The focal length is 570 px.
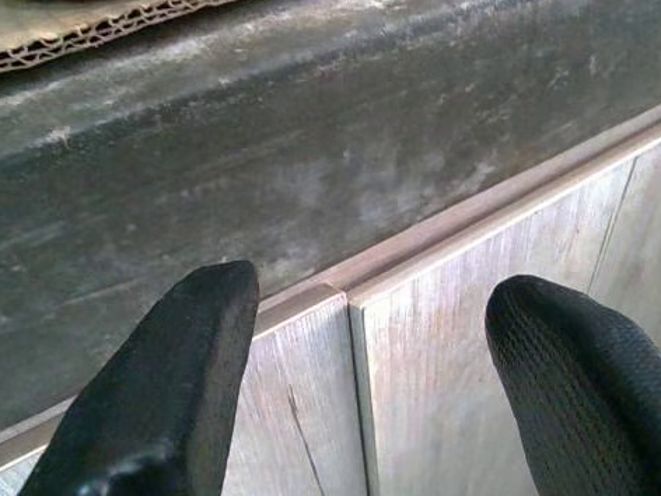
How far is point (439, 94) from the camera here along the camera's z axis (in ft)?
0.58

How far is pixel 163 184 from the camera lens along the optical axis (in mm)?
143

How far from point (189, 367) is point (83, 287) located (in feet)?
0.30

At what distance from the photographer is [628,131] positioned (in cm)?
25.3

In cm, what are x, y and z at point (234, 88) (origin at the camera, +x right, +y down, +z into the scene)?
(-2.4, -3.9, 14.0)

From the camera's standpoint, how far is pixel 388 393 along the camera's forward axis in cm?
25.8

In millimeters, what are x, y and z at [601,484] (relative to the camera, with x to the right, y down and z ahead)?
(32, 28, 66)

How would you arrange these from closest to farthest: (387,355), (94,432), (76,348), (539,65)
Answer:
1. (94,432)
2. (76,348)
3. (539,65)
4. (387,355)

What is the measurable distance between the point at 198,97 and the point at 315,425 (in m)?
0.16

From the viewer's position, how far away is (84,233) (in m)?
0.14

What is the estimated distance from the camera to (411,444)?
0.30 metres

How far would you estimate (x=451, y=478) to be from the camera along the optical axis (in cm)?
37.1

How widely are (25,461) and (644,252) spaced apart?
1.079ft

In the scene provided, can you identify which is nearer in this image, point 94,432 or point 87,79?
point 94,432

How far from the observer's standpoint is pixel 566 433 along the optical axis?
0.07 metres

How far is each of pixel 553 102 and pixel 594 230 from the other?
0.10 m

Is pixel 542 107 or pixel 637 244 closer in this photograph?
pixel 542 107

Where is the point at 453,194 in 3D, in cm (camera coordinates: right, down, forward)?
(4.5, -2.0, 20.9)

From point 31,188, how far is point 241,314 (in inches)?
2.66

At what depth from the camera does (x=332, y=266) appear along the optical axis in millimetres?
196

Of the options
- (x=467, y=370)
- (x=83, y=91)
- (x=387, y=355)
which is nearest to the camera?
(x=83, y=91)

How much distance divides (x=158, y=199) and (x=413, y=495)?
0.911 ft

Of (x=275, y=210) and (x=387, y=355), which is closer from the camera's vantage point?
(x=275, y=210)
